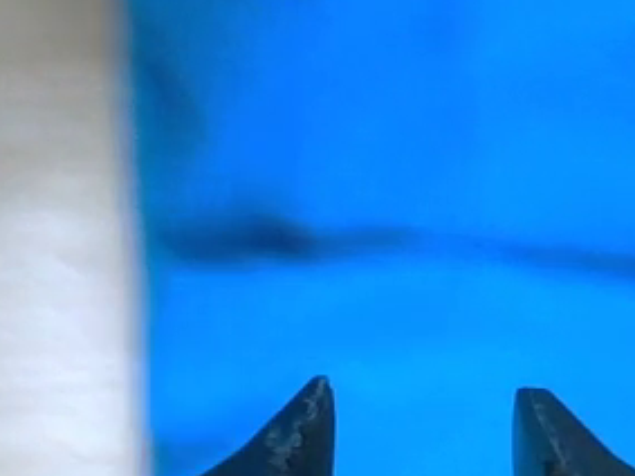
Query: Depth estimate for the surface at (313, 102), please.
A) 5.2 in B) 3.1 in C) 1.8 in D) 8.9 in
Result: D
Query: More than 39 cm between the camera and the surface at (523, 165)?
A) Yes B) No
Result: B
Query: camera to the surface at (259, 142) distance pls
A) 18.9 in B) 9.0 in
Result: B
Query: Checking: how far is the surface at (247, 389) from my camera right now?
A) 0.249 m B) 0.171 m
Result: A
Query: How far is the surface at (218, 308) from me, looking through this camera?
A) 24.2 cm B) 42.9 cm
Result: A
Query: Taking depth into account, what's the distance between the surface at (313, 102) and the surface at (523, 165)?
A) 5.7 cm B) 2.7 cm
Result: A
